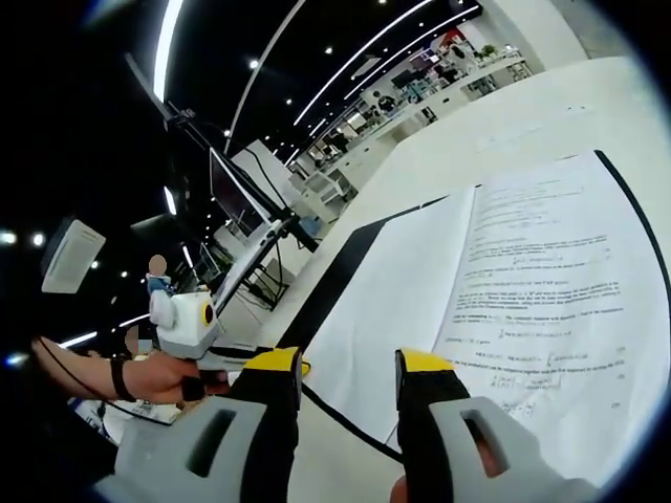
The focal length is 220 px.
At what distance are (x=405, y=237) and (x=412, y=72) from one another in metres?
5.716

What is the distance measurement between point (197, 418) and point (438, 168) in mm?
493

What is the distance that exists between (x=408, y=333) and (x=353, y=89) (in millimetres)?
6249

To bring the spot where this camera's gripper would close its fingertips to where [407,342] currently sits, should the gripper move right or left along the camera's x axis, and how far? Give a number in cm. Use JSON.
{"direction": "right", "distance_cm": 4.9}

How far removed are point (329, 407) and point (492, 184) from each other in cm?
31.0

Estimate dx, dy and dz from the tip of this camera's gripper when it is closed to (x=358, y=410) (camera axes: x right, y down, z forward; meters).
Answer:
(0.007, 0.063, 0.024)

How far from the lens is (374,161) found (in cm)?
244.3

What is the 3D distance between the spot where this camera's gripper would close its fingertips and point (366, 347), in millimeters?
82

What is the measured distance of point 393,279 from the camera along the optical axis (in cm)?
25.3

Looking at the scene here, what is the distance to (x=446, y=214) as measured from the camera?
0.262 metres

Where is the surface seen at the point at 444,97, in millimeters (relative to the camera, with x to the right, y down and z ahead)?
(961, -1531, 1569)

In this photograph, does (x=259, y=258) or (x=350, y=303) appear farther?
(x=259, y=258)

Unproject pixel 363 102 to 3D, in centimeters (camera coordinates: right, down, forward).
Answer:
(48.6, -394.4, 464.4)

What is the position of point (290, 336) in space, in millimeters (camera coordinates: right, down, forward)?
(-88, 133, 344)

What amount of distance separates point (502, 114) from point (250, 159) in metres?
4.833

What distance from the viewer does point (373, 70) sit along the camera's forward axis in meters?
4.271

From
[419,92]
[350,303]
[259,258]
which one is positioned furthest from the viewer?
[419,92]

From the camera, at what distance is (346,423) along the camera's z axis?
0.150m

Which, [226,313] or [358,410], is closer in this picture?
[358,410]

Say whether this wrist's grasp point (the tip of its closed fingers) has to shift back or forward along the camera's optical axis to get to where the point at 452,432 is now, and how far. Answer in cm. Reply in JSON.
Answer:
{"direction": "back", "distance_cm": 8.2}

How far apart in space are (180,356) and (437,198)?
41.1cm

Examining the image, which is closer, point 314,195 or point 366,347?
point 366,347

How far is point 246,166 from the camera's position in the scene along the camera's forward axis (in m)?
4.092

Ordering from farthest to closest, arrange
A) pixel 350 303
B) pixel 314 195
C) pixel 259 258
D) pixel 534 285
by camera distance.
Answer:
1. pixel 314 195
2. pixel 259 258
3. pixel 350 303
4. pixel 534 285

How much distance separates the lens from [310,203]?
355.3 centimetres

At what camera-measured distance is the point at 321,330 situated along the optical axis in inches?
11.35

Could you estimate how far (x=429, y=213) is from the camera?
29.9cm
